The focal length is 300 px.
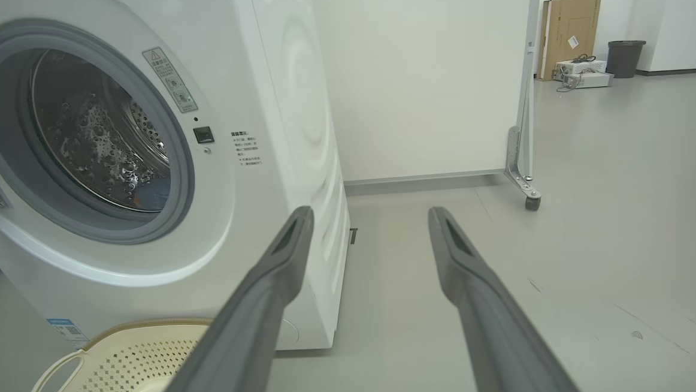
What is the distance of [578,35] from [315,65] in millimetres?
3356

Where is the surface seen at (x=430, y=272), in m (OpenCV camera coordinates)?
(0.206, 0.193, 0.724)

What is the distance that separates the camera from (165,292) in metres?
0.49

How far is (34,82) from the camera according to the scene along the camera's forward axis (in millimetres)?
436

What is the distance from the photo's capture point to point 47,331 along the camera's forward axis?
2.398 ft

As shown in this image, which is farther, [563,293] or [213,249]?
[563,293]

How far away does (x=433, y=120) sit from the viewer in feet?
3.18

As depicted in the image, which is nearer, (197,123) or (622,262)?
(197,123)

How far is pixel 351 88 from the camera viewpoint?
37.09 inches

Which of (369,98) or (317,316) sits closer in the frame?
(317,316)

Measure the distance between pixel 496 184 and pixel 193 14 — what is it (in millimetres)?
1053

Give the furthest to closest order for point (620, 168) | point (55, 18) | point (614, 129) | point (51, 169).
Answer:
point (614, 129)
point (620, 168)
point (51, 169)
point (55, 18)

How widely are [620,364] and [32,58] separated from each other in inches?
39.90

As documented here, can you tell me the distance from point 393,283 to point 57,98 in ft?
2.50

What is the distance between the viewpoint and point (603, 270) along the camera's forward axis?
25.01 inches

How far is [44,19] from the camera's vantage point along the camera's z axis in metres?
0.34

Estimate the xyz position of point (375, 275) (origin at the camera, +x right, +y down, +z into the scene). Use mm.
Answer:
(68, 205, 743)

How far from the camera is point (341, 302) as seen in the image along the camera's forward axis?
677 mm

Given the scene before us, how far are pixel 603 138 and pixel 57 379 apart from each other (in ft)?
6.50

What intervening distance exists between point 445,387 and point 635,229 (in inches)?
27.72

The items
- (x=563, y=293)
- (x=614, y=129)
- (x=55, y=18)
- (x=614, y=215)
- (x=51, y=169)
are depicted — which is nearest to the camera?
(x=55, y=18)

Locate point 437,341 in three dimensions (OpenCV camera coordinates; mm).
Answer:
(174, 285, 553)

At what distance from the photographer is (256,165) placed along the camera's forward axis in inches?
14.99
